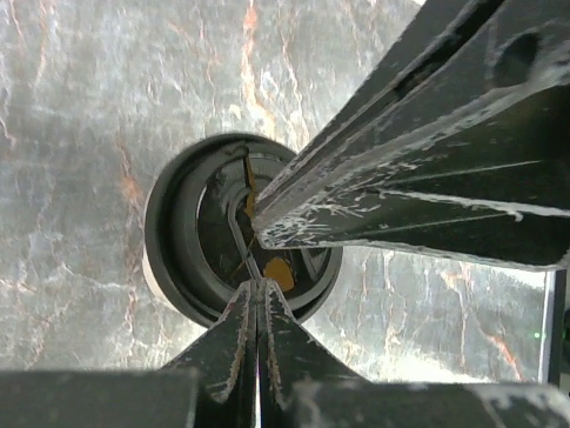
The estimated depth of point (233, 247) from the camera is 17.6 centimetres.
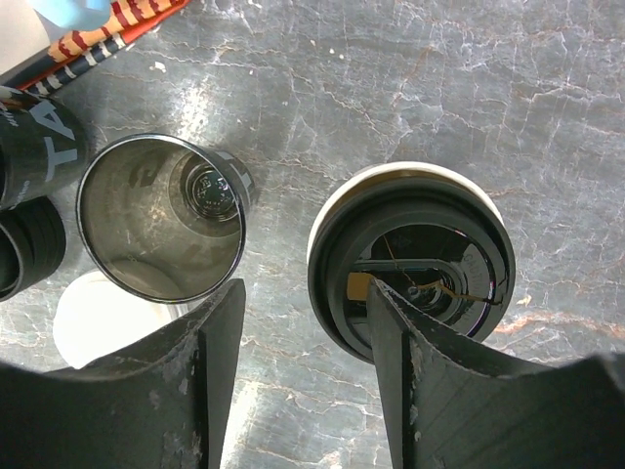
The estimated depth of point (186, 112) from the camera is 26.8 centimetres.
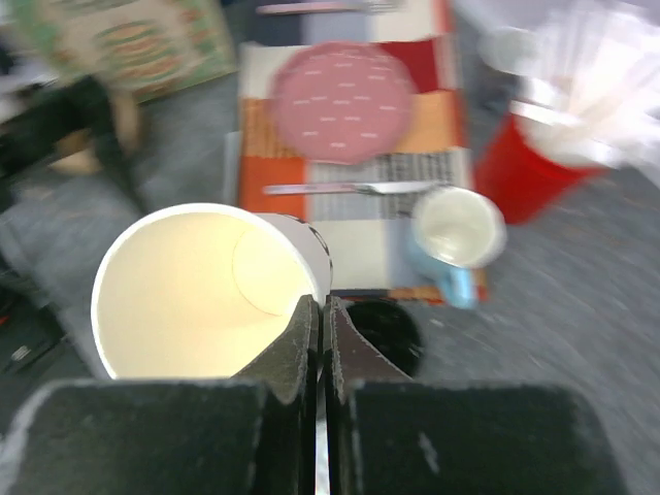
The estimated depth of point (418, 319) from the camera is 48.5 centimetres.
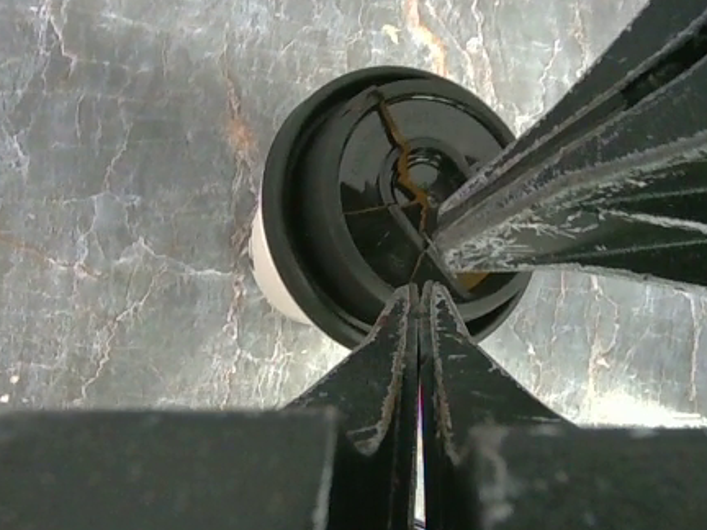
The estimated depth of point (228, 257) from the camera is 28.4 centimetres.
